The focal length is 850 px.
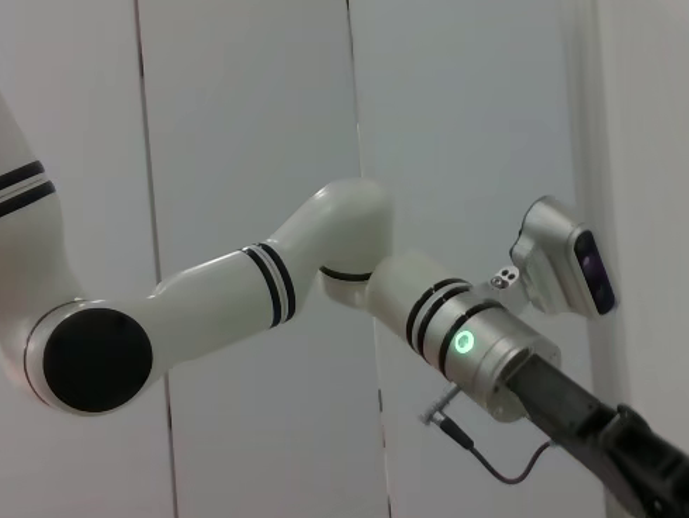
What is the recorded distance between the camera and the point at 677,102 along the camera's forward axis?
1.082 m

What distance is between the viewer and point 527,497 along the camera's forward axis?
141.1 cm

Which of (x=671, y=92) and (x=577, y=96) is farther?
(x=577, y=96)

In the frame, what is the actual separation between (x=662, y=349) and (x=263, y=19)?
2.902ft

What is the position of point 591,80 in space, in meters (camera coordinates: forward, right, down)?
(1.416, 0.410, -0.295)

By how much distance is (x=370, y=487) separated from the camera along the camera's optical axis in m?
1.429

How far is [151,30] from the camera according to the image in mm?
1516

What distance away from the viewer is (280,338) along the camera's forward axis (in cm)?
145.3

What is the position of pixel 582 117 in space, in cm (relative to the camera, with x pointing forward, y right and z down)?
(143.7, 40.3, -23.9)

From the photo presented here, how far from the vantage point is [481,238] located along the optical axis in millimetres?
1455

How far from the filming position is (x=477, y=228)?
145.7 cm

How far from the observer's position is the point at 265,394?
56.93 inches

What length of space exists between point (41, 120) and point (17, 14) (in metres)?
0.179

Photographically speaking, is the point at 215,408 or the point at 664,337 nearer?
the point at 664,337

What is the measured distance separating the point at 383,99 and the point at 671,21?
1.823 feet

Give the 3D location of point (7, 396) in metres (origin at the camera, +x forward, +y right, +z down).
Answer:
(1.427, -0.550, 0.226)

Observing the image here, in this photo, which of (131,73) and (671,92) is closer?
(671,92)

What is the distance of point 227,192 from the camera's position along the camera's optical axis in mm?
1517

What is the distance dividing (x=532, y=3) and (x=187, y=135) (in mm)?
631

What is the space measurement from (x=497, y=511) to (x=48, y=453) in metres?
0.749

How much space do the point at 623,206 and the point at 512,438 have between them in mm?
427
